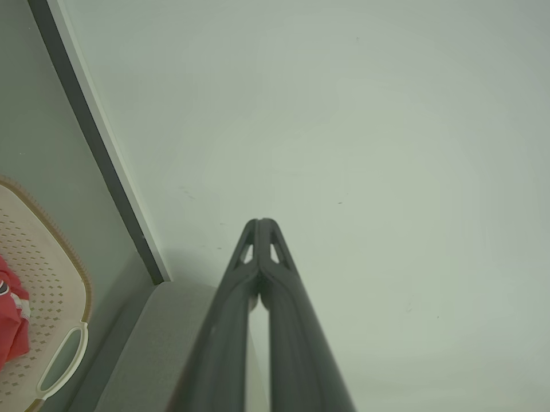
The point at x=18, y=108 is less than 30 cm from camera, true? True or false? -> False.
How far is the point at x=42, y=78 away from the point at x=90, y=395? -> 63.9 cm.
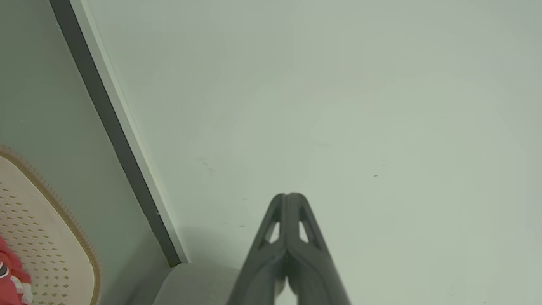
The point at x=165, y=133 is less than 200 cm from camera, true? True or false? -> True.
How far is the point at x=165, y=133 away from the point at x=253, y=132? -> 23.8 cm.
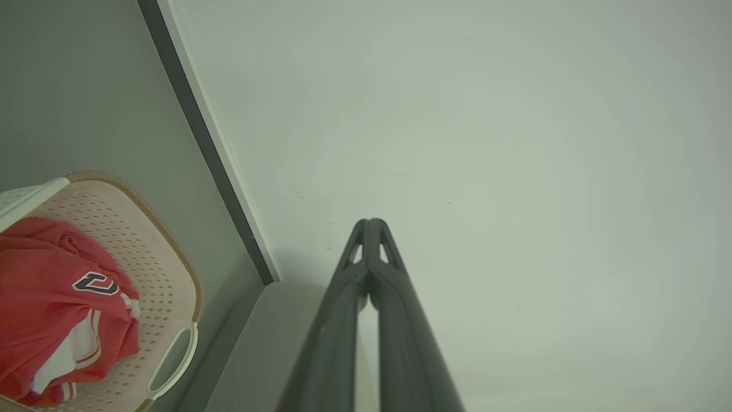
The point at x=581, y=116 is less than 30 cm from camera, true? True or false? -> False.
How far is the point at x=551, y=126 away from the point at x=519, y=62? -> 13.0 cm.
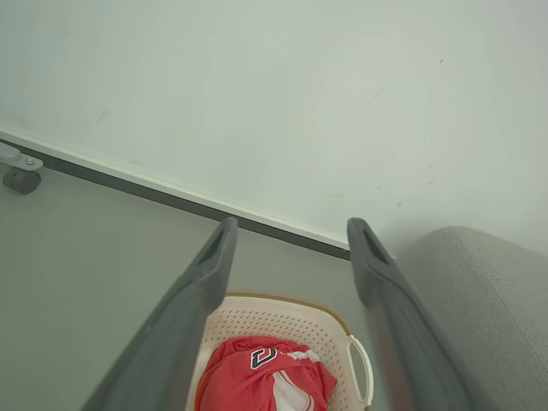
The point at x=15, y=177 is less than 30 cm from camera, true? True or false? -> False.
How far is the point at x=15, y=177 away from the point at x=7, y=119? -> 24.0 cm.
